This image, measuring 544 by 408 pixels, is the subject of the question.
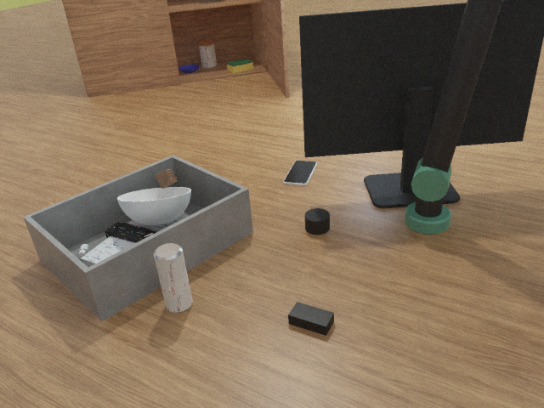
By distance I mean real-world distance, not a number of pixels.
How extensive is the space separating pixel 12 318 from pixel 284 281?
0.55 metres

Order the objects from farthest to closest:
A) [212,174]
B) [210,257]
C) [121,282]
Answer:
[212,174] > [210,257] > [121,282]

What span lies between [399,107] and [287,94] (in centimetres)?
88.8

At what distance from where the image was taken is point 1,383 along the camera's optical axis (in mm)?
839

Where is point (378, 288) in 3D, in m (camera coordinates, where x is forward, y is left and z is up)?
(0.980, -0.212, -0.168)

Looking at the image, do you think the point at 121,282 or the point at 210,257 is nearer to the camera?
the point at 121,282

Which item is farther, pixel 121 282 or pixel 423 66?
pixel 423 66

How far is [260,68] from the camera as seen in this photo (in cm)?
241.2

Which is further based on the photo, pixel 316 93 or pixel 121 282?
pixel 316 93

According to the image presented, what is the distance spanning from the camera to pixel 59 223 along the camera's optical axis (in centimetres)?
113.9

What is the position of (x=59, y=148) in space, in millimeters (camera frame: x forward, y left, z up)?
(1728, 746, 195)

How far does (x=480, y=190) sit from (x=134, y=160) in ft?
3.42

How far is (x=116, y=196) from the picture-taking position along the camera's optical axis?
1.22m

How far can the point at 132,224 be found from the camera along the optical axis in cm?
117.7

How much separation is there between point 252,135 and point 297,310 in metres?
0.91

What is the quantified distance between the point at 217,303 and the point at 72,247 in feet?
1.41

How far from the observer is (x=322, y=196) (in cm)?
130.8

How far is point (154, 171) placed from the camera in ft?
4.19

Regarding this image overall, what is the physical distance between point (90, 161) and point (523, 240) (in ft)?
4.19

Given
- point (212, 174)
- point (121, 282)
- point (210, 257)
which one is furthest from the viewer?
point (212, 174)

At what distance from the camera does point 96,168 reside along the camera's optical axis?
5.118 feet

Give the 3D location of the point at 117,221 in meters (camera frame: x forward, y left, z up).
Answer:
(1.195, 0.374, -0.042)

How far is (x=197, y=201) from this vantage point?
129.9 centimetres
